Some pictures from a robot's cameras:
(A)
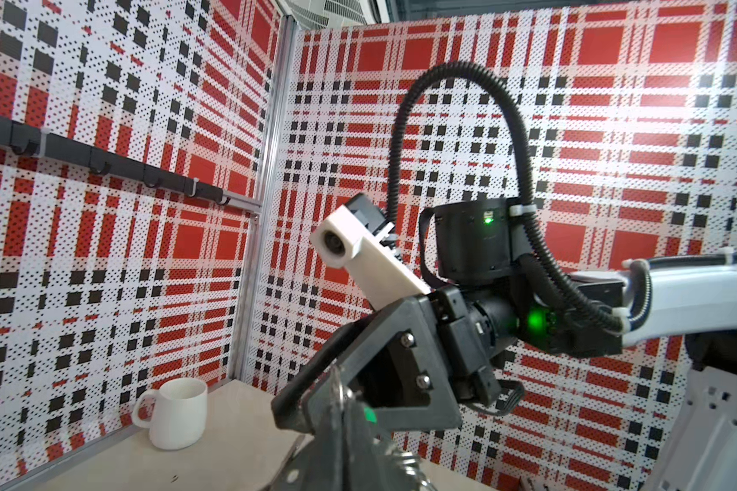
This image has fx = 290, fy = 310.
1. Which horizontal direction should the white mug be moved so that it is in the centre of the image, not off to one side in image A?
right
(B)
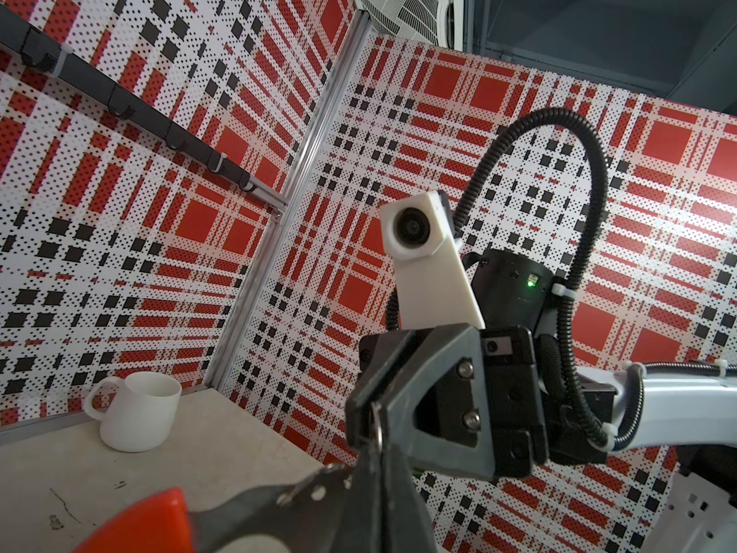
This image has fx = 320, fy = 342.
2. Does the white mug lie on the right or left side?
left
